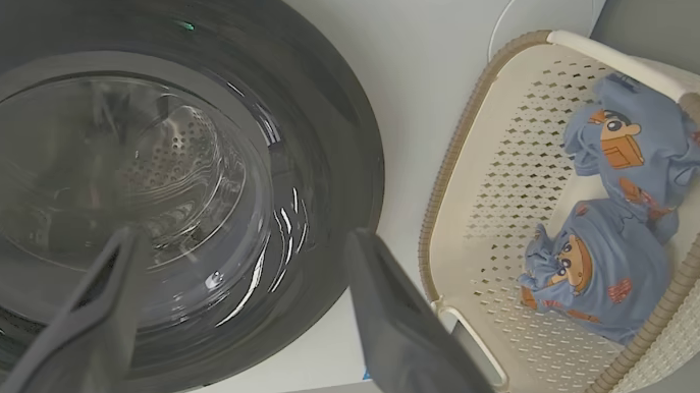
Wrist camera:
Between the spot at pixel (371, 260) and the spot at pixel (155, 7), the one that lies farther from the camera is the spot at pixel (155, 7).
The nearer to the camera, of the spot at pixel (334, 117) and the spot at pixel (520, 391), is the spot at pixel (334, 117).
The spot at pixel (165, 358) is at a depth of 525 mm.
The real-world distance between the spot at pixel (371, 260) and the spot at pixel (520, 391) is approximately 436 mm.
The depth of the spot at pixel (546, 141) is 548 mm.
